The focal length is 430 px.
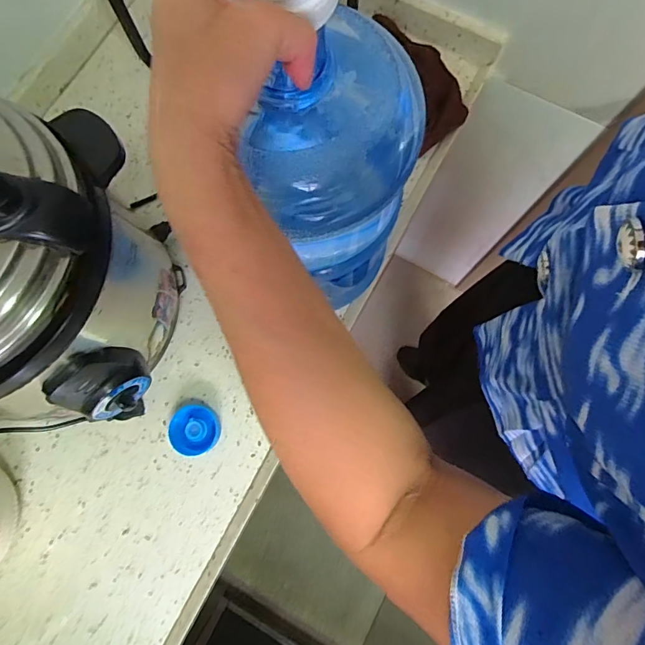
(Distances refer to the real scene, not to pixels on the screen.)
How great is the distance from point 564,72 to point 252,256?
24.29 inches

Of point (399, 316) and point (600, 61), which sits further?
point (399, 316)

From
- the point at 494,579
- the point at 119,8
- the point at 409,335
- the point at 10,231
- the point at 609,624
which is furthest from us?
the point at 409,335

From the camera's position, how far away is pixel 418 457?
0.238 m

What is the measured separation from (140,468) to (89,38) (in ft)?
2.029

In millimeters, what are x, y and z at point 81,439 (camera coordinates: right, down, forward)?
(-295, 143, 526)

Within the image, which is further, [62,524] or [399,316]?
[399,316]

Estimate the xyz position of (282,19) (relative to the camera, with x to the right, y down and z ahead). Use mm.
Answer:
(-19, -142, 202)

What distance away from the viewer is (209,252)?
0.210m

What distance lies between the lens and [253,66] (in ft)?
0.656

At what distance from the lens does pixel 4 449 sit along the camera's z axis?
0.526 meters

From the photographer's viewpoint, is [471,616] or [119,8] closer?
[471,616]

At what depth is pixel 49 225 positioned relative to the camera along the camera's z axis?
30.9cm

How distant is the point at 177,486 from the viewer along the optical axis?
51.4 centimetres

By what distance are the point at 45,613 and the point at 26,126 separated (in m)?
0.516

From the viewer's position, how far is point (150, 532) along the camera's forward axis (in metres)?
0.504

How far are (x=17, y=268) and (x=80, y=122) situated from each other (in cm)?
15.8

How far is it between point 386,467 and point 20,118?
37.8 cm

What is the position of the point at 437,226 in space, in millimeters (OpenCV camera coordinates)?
(336, -281, 1260)

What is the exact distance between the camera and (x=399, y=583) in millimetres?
211

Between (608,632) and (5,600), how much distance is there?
0.605 metres

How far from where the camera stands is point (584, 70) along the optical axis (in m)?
0.584

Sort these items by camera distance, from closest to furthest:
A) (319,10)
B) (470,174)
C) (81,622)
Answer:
(319,10) → (81,622) → (470,174)
